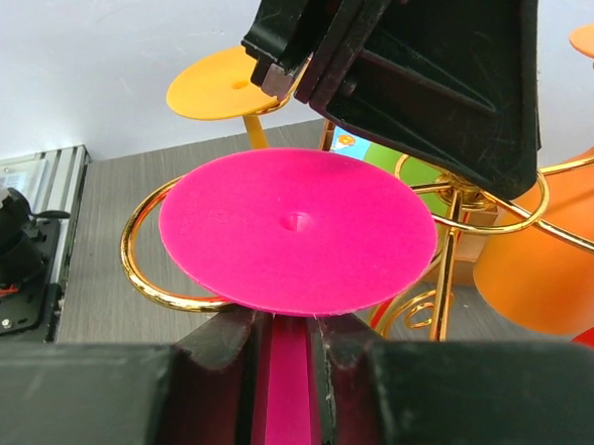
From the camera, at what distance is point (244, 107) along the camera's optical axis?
0.18 m

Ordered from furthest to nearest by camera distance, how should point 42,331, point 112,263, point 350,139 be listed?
point 350,139 → point 112,263 → point 42,331

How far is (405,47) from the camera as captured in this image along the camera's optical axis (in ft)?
0.37

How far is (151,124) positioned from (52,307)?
406 mm

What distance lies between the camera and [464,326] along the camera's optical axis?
458 millimetres

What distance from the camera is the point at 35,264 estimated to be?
1.728 ft

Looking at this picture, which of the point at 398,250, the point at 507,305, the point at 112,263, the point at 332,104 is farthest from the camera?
the point at 112,263

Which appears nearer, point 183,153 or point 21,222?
point 21,222

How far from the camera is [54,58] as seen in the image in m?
0.65

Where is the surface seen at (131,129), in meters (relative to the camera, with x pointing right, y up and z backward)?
(-0.321, 0.180, -0.769)

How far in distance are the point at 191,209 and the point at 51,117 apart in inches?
30.01

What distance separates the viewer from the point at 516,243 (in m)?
0.24

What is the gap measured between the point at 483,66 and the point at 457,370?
104 mm

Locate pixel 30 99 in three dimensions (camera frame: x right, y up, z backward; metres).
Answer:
(-0.466, 0.216, -0.688)

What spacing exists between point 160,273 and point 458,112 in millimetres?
487

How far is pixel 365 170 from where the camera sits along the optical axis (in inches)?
5.01

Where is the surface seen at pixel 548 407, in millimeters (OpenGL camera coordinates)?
(20, -15, -31)

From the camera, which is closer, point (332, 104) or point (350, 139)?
point (332, 104)

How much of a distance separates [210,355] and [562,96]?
678mm

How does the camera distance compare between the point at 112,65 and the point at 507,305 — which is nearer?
the point at 507,305

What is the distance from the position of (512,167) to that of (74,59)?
73.9 centimetres

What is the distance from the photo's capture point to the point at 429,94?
0.12m

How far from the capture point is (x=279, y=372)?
0.342ft
